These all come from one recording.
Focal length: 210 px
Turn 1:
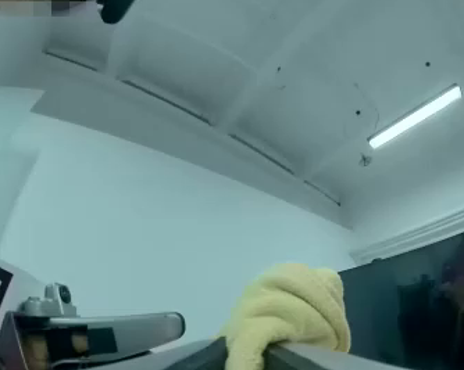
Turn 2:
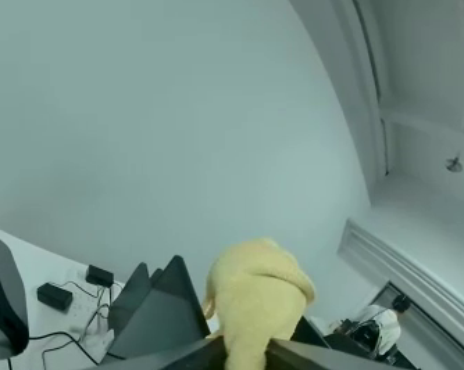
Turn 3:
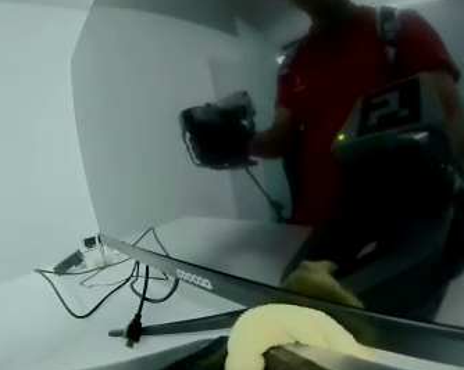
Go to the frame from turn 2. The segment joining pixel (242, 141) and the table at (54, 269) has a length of 131 cm.
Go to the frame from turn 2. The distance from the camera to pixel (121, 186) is 120 cm.
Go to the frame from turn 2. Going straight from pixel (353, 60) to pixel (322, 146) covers 113 cm.
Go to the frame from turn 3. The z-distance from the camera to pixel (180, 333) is 24 cm.
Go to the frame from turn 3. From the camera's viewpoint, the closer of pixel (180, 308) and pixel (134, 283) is pixel (180, 308).
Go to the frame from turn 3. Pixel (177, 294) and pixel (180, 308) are 5 cm apart.
